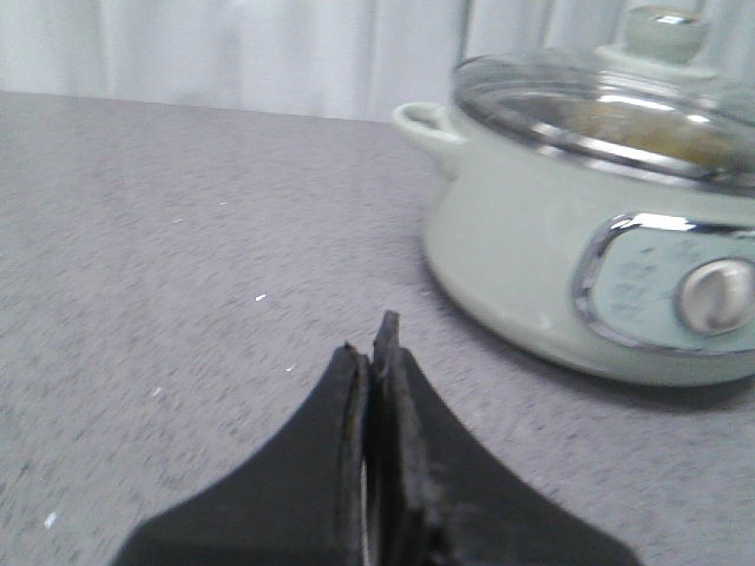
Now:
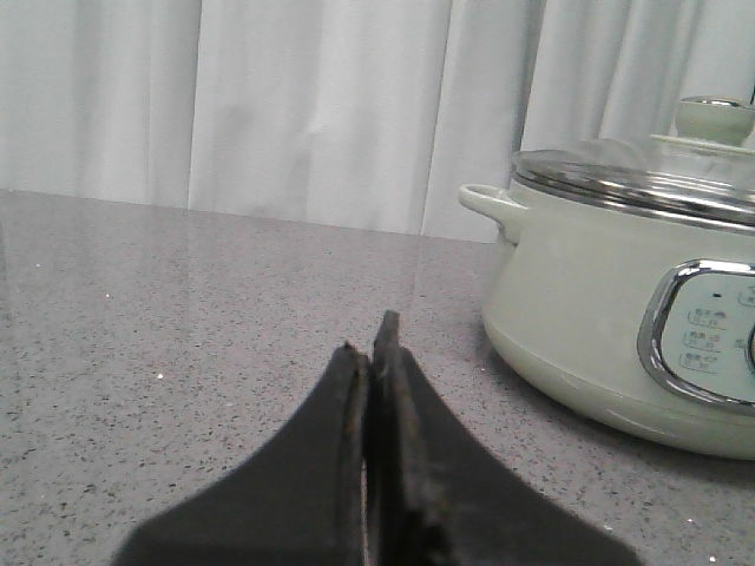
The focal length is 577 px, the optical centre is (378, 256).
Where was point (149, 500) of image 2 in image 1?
[88, 477]
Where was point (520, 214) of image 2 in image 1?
[458, 146]
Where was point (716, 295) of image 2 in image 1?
[647, 250]
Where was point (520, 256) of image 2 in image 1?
[458, 192]
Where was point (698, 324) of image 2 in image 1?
[629, 277]
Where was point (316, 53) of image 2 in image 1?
out of view
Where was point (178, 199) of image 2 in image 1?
[97, 89]
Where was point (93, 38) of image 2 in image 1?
out of view
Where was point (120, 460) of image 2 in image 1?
[55, 433]
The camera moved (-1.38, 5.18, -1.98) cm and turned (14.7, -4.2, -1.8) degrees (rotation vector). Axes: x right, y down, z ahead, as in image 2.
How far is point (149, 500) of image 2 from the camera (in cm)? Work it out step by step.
In image 1: (88, 477)
Lens distortion: small
Corrected for the turn = (88, 477) rotated by (-14.7, 4.2, 1.8) degrees = (93, 647)
Shift in y = 647 - 500 = 147 px
Pixels from centre = 647 - 256 = 391 px
Depth = (focal length × move down - pixels from centre × move ahead) / shift = (577 × 5.18 - 391 × (-1.98)) / 147 = (2988.86 - (-774.18)) / 147 = 3763.04 / 147 = 25.6 cm
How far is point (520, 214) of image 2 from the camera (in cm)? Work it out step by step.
In image 1: (458, 146)
Lens distortion: small
Corrected for the turn = (458, 146) rotated by (-14.7, 4.2, 1.8) degrees = (501, 298)
Shift in y = 298 - 214 = 84 px
Pixels from centre = 298 - 256 = 42 px
Depth = (focal length × move down - pixels from centre × move ahead) / shift = (577 × 5.18 - 42 × (-1.98)) / 84 = (2988.86 - (-83.16)) / 84 = 3072.02 / 84 = 36.6 cm
